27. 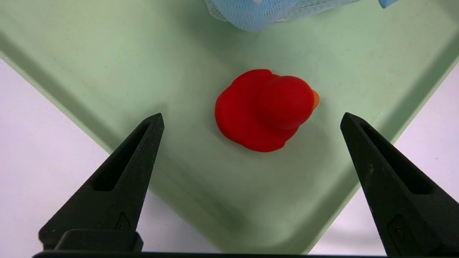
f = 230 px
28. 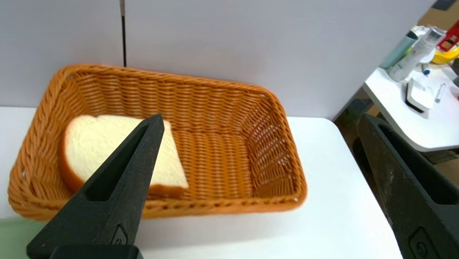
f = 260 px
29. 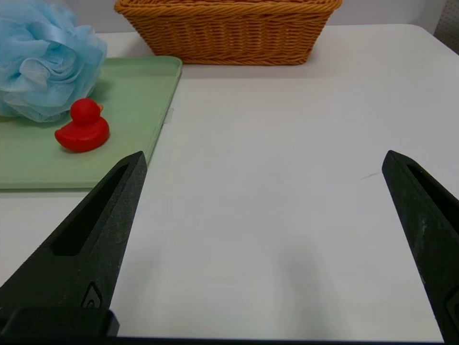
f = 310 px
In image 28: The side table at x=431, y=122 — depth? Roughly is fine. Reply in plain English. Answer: The picture puts the side table at x=431, y=122 at a depth of 63 centimeters.
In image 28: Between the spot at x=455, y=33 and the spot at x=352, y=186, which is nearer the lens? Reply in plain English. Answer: Comparing the spot at x=352, y=186 with the spot at x=455, y=33, the nearer to the camera is the spot at x=352, y=186.
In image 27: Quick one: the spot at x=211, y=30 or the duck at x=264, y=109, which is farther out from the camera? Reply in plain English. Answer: Of the two, the duck at x=264, y=109 and the spot at x=211, y=30, the farther is the spot at x=211, y=30.
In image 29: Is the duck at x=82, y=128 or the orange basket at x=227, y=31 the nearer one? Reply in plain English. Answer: Checking the duck at x=82, y=128 against the orange basket at x=227, y=31, the one with less depth is the duck.
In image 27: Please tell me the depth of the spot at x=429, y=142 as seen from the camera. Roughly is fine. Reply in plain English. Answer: The picture puts the spot at x=429, y=142 at a depth of 16 centimeters.
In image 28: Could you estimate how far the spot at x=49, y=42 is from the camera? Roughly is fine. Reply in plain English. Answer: The picture puts the spot at x=49, y=42 at a depth of 30 centimeters.
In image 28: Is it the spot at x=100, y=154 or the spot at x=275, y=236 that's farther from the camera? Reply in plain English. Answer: Ranking the spot at x=100, y=154 and the spot at x=275, y=236 by depth, the farther comes out as the spot at x=275, y=236.
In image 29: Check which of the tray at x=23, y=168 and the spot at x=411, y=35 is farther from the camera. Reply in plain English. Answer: Between the spot at x=411, y=35 and the tray at x=23, y=168, the one that lies farther from the camera is the spot at x=411, y=35.
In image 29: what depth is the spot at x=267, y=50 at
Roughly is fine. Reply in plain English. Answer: In camera coordinates, the spot at x=267, y=50 has a depth of 42 centimeters.
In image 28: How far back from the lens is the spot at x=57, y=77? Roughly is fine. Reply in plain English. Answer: In camera coordinates, the spot at x=57, y=77 has a depth of 30 centimeters.
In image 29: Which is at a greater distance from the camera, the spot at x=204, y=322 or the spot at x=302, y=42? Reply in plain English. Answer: When the spot at x=204, y=322 and the spot at x=302, y=42 are compared by camera distance, the farther is the spot at x=302, y=42.
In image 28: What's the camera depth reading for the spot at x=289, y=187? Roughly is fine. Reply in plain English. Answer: Relative to the camera, the spot at x=289, y=187 sits at a depth of 31 centimeters.
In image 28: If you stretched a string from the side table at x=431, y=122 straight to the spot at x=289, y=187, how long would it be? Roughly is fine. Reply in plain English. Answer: The distance from the side table at x=431, y=122 to the spot at x=289, y=187 is 55 centimeters.
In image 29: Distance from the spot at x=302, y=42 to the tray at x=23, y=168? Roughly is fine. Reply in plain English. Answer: Between the tray at x=23, y=168 and the spot at x=302, y=42, the distance is 35 centimeters.
